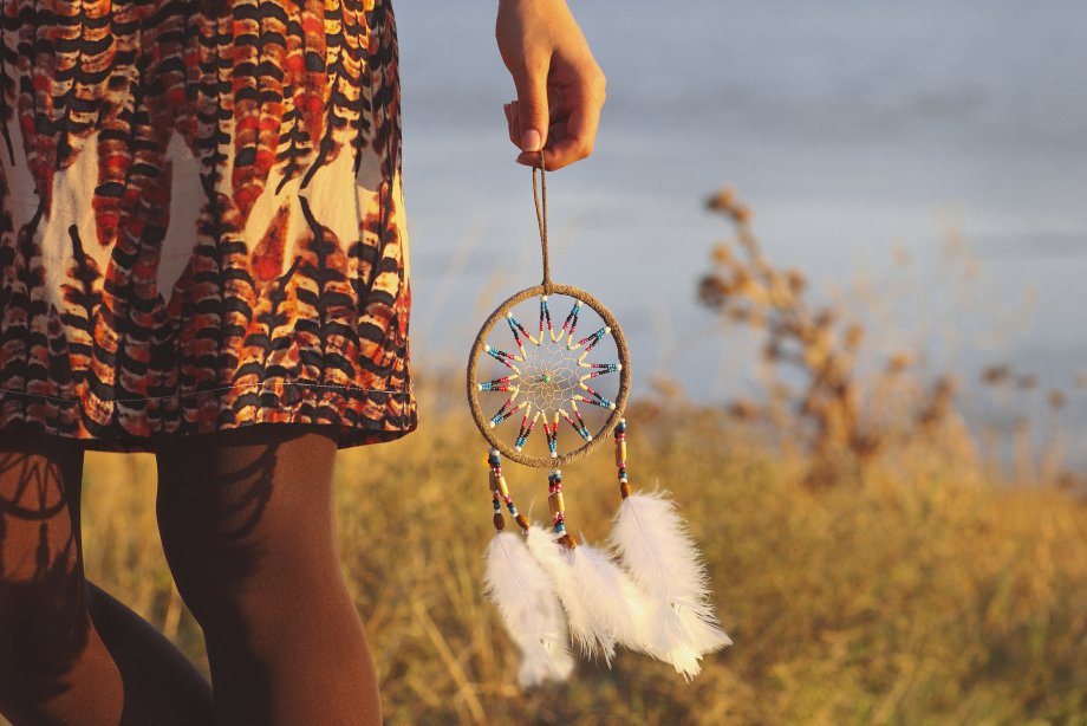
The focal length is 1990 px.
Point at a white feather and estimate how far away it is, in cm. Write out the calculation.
Pixel: (669, 581)
Endpoints: (636, 496), (700, 671)
Span in the image = √((700 − 636)² + (671 − 496)²) = 186 px
Actual span ≈ 12.4 cm
Depth = focal length × actual span ÷ span in the image = 1990 × 12.4 ÷ 186 = 132.7 cm
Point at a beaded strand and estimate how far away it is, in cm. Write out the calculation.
Pixel: (622, 458)
Endpoints: (619, 419), (624, 498)
Span in the image = √((624 − 619)² + (498 − 419)²) = 79 px
Actual span ≈ 5.2 cm
Depth = focal length × actual span ÷ span in the image = 1990 × 5.2 ÷ 79 = 131.0 cm
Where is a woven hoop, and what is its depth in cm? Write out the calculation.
Pixel: (618, 397)
Endpoints: (528, 464), (568, 286)
Span in the image = √((568 − 528)² + (464 − 286)²) = 182 px
Actual span ≈ 11.6 cm
Depth = focal length × actual span ÷ span in the image = 1990 × 11.6 ÷ 182 = 126.8 cm
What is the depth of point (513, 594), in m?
1.308
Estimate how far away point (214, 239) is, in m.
1.157
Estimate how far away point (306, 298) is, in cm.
117.1
